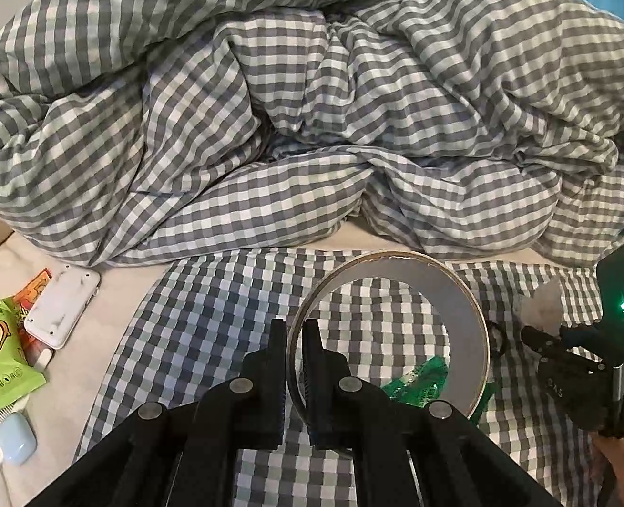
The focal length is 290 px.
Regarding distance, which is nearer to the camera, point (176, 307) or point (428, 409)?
point (428, 409)

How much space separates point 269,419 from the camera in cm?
6.6

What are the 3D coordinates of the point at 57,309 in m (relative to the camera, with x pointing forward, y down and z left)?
(0.228, 0.062, 0.275)

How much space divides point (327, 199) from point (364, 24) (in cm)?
20.0

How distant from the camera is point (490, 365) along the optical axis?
0.212 m

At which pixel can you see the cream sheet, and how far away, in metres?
(111, 347), 0.226 metres

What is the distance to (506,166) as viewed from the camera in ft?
0.876

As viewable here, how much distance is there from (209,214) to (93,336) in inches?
7.01

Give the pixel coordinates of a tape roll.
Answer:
(403, 280)

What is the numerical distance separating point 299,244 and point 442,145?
0.181 meters

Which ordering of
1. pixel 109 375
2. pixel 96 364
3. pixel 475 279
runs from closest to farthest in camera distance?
1. pixel 109 375
2. pixel 96 364
3. pixel 475 279

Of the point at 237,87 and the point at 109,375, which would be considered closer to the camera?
the point at 109,375

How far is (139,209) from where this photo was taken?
0.249 metres

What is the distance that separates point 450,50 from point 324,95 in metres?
0.131

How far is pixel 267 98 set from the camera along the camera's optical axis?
25.2 centimetres

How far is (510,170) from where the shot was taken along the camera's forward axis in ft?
0.869

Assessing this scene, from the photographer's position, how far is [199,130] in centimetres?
23.9

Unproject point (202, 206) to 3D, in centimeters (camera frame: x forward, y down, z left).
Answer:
(27.1, -4.6, 10.6)

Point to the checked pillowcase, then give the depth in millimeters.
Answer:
(217, 308), 251 millimeters

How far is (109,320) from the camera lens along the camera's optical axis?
0.813 ft
